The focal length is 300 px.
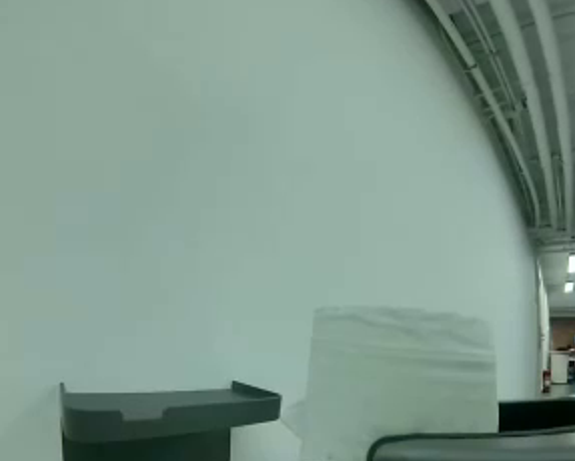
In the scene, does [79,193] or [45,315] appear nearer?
[45,315]

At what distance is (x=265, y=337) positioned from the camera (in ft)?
1.158

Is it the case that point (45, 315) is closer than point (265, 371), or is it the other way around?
point (45, 315)

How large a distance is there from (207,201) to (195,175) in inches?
1.26

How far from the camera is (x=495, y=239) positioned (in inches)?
57.59

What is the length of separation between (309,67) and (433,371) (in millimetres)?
575

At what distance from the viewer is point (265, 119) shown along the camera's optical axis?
0.443 meters

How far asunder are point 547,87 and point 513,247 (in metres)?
1.165

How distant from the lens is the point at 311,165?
1.605 ft

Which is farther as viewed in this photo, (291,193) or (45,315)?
(291,193)

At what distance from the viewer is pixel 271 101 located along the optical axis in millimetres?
462

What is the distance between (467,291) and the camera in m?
0.949

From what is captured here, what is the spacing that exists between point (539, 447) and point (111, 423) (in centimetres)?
21.1

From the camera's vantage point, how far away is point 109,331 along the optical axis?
0.244 meters

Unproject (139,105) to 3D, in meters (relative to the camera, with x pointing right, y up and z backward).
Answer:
(-0.158, 0.141, -0.321)

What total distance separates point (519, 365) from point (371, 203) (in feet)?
7.492

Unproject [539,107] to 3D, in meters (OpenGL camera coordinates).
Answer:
(1.440, 0.830, -1.485)

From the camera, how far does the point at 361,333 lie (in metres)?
0.103

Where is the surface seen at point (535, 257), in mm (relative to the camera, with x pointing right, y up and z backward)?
(3499, -183, -3537)

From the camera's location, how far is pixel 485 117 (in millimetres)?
1857

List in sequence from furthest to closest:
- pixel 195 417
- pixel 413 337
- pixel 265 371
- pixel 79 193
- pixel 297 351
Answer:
pixel 297 351 → pixel 265 371 → pixel 79 193 → pixel 195 417 → pixel 413 337

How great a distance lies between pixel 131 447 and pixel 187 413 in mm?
97

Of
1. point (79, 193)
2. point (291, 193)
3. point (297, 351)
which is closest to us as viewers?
point (79, 193)
